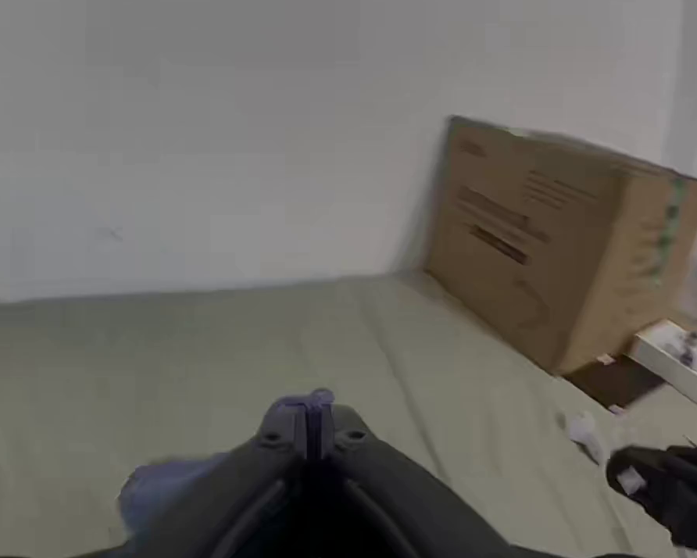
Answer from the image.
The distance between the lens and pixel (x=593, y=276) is 85.7 centimeters.
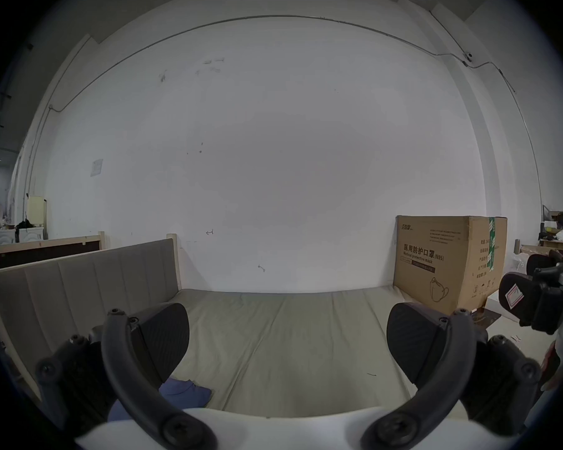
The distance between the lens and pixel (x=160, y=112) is 106.4 centimeters.
